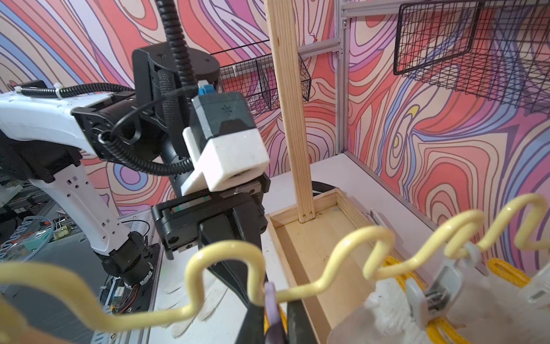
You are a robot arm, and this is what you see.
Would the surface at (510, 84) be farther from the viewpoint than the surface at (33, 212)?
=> No.
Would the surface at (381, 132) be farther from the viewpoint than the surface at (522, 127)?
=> Yes.
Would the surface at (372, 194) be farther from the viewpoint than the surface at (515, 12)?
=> Yes.
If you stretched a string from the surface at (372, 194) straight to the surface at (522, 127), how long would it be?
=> Approx. 36.3 cm.
